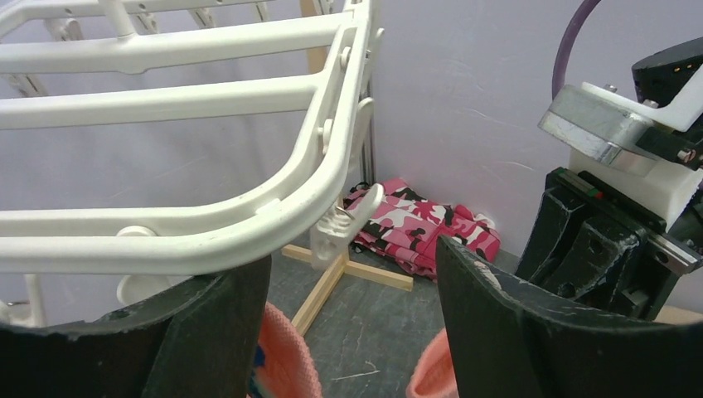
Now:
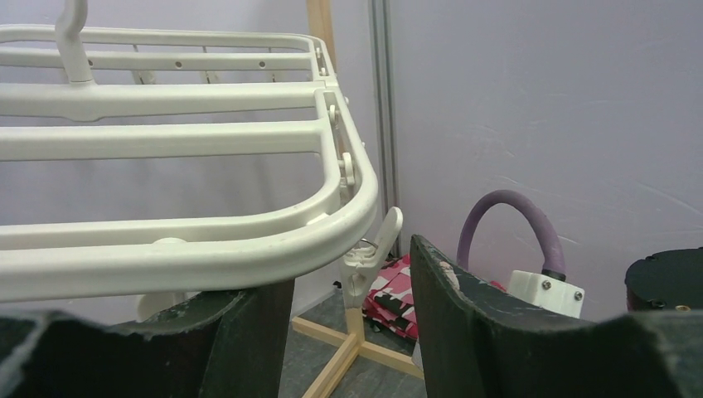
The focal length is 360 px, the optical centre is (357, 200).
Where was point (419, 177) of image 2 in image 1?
[394, 109]
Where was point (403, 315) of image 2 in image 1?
[382, 237]
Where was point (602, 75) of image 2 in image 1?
[567, 14]
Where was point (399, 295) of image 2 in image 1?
[378, 220]
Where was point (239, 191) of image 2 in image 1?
[224, 129]
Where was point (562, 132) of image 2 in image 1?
[528, 68]
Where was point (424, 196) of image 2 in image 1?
[398, 128]
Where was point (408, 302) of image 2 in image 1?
[386, 227]
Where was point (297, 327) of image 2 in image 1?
[286, 253]
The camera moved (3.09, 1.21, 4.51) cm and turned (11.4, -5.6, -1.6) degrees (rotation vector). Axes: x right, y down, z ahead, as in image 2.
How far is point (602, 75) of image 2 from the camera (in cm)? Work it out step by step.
In image 1: (567, 14)
Lens distortion: small
Without the rotation = (567, 14) rotated by (-11.4, 5.6, 1.6) degrees = (602, 95)
Shift in y = 95 - 75 = 20 px
Pixels from centre = 95 - 200 = -105 px
Depth = (focal length × move down - pixels from centre × move ahead) / shift = (360 × 1.21 - (-105) × 4.51) / 20 = (435.6 - (-473.55)) / 20 = 909.15 / 20 = 45.5 cm
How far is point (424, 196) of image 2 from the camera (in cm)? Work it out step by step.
In image 1: (398, 128)
Lens distortion: small
Without the rotation = (398, 128) rotated by (-11.4, 5.6, 1.6) degrees = (434, 202)
Shift in x = 434 - 424 = 10 px
Pixels from centre = 434 - 357 = 77 px
Depth = (focal length × move right - pixels from centre × move ahead) / shift = (360 × 3.09 - 77 × 4.51) / 10 = (1112.4 - 347.27) / 10 = 765.13 / 10 = 76.5 cm
